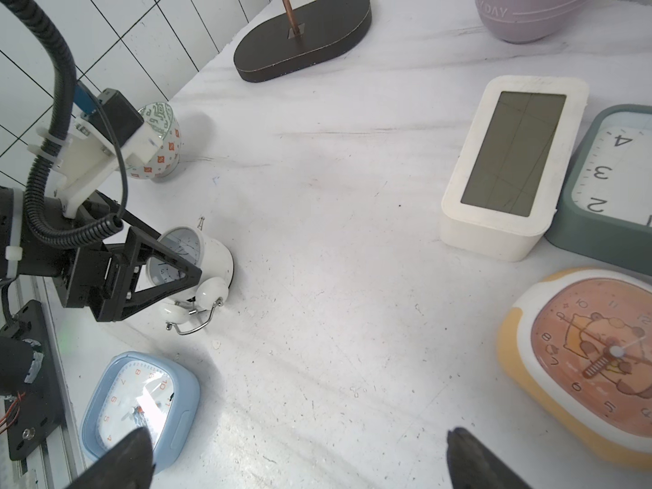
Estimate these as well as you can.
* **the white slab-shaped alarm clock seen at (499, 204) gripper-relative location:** Right: 147 millimeters, up: 28 millimeters, forward: 162 millimeters.
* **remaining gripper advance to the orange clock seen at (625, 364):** 74 millimeters.
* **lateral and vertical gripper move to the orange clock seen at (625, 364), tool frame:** Right: 188 millimeters, down: 36 millimeters.
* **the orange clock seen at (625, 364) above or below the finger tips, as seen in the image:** Above.
